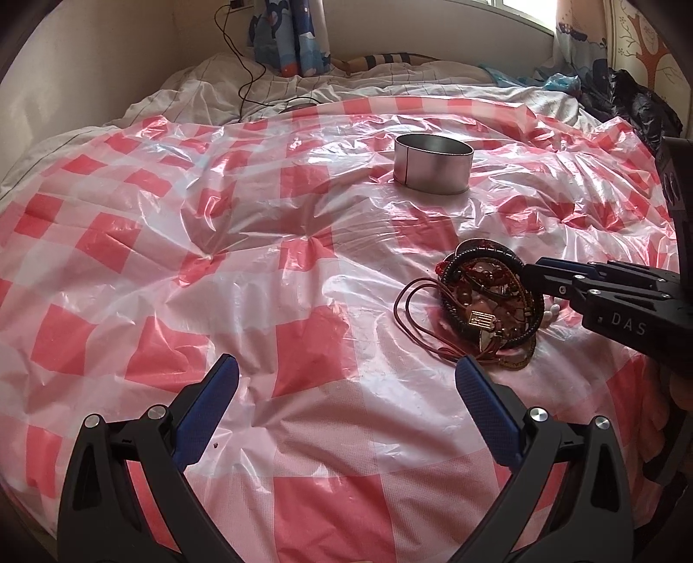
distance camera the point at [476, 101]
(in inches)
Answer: 17.3 in
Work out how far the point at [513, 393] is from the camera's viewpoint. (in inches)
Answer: 3.0 in
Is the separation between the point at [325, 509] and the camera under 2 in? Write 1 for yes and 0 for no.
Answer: 0
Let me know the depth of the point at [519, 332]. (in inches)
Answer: 5.8 in
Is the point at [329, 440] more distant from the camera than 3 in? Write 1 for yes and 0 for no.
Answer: 1
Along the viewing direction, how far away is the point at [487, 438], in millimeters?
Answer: 74 mm
